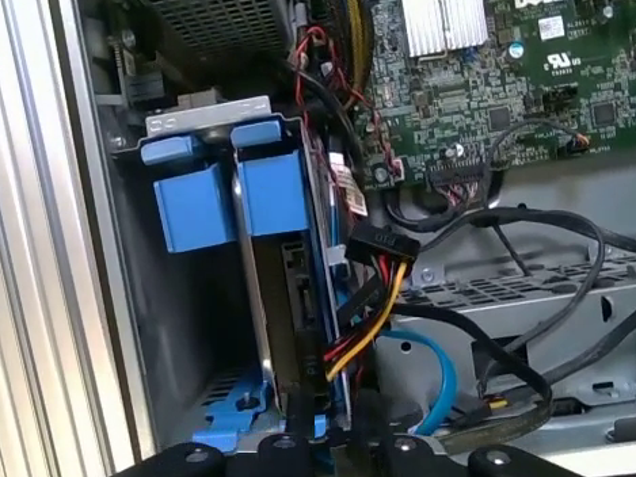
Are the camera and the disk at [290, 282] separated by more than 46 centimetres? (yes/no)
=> no
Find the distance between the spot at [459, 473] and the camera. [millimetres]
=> Looks like 102 millimetres.
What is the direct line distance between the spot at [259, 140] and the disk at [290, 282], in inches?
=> That's roughly 2.0 inches.
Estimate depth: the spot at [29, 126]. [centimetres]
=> That's 35.4 centimetres.
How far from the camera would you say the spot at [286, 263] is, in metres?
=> That's 0.193 metres.
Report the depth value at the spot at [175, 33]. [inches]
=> Roughly 9.7 inches from the viewpoint.
